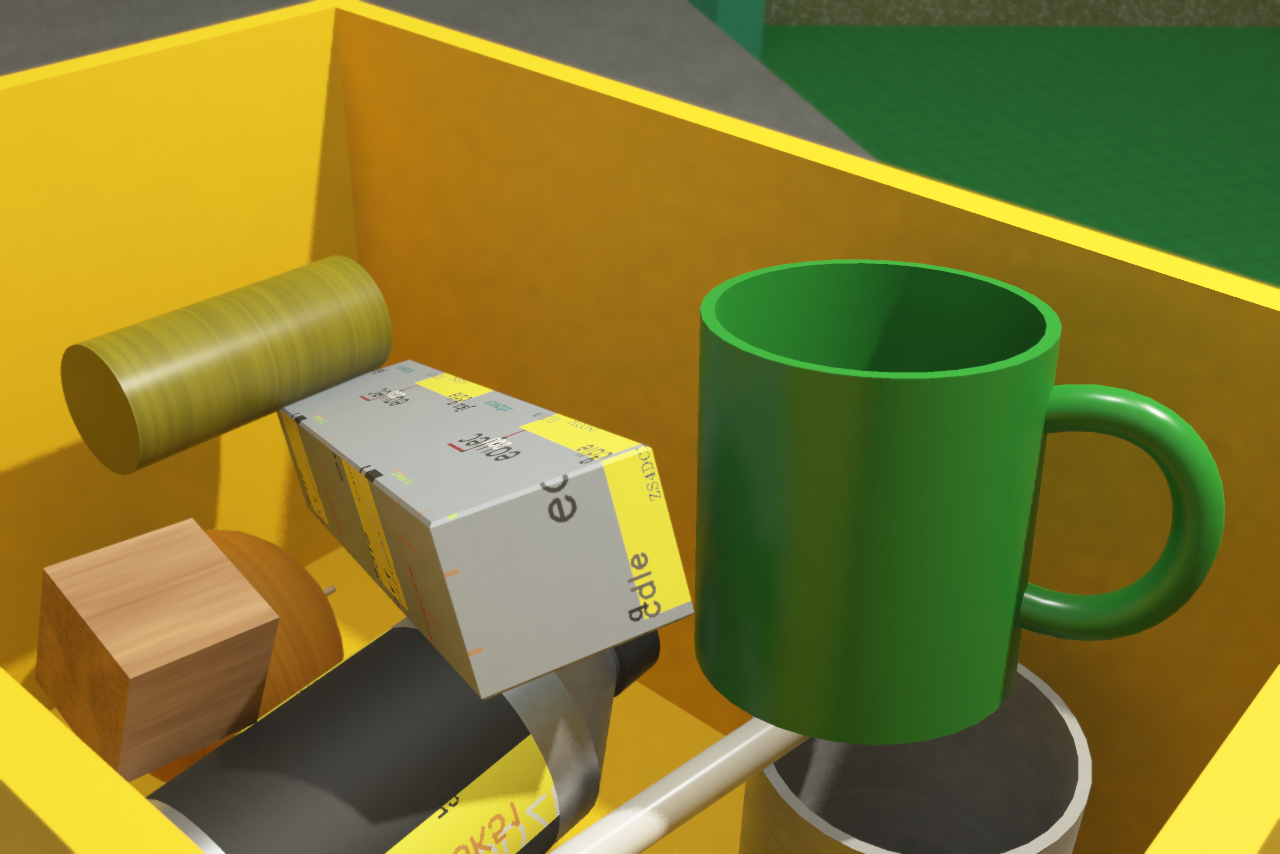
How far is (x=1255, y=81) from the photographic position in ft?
10.291

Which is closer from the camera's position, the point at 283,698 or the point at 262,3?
the point at 283,698

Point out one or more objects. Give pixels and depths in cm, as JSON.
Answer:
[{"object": "cube", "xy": [153, 647], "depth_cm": 26.6}, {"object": "cylinder", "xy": [223, 362], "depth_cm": 39.4}]

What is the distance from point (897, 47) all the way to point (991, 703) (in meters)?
3.167

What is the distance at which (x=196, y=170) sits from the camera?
0.455 meters

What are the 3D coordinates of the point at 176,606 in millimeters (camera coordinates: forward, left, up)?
(275, 91, -35)

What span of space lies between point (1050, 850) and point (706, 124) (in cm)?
20.7

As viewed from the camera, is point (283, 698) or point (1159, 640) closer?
point (1159, 640)

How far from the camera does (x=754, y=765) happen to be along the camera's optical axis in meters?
0.323

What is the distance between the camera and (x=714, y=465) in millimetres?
295

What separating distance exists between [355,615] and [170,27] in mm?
804

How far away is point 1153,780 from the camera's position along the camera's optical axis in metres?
0.373

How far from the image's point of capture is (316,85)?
1.571 ft

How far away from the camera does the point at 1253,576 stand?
0.330 meters

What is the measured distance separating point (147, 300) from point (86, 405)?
0.250ft

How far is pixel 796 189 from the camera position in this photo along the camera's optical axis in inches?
14.71

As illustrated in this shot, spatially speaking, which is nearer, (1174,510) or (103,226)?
(1174,510)

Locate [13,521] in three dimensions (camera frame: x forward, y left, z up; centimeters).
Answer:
(45.1, 20.3, -3.1)
